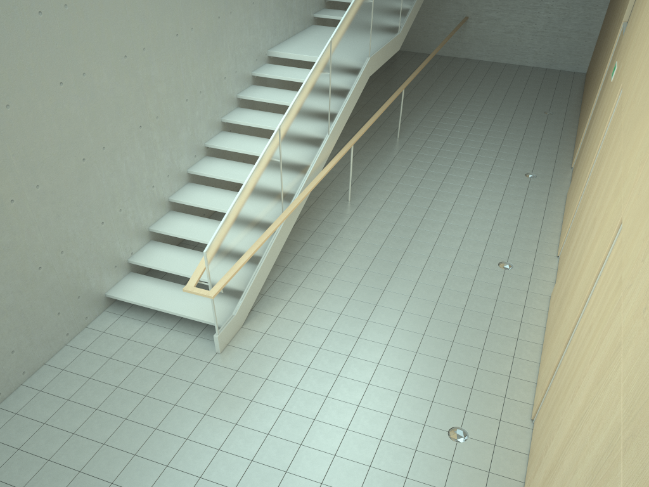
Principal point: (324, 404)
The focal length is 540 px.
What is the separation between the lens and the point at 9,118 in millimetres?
4366

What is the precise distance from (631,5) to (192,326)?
7.48 m

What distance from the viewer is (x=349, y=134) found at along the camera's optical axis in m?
9.87

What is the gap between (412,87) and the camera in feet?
38.8

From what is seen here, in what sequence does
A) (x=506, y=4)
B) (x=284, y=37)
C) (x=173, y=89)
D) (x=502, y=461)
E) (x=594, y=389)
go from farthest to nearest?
(x=506, y=4) > (x=284, y=37) > (x=173, y=89) > (x=502, y=461) > (x=594, y=389)

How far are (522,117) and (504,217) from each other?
4.36 meters

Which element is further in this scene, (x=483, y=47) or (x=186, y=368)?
(x=483, y=47)

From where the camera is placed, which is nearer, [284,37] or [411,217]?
[411,217]

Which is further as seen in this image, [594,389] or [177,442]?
[177,442]

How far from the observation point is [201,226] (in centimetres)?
646

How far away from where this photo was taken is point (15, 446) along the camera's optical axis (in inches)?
186

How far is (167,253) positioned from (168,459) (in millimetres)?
2852

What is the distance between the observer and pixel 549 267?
6886 millimetres

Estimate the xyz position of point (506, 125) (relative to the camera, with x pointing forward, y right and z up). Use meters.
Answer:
(10.37, 3.51, 5.38)

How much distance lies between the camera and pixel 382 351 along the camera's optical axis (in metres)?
5.69

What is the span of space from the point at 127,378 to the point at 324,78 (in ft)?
13.5

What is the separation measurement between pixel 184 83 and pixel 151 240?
1.84m

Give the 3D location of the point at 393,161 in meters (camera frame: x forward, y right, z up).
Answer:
(9.09, 1.16, 4.11)

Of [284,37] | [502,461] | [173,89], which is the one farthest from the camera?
[284,37]

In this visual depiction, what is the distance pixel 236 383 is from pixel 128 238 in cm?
231

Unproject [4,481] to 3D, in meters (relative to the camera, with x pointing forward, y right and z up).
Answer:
(4.46, -2.65, -0.64)

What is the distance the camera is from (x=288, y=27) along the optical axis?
27.2 feet

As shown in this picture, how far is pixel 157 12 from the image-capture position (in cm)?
559
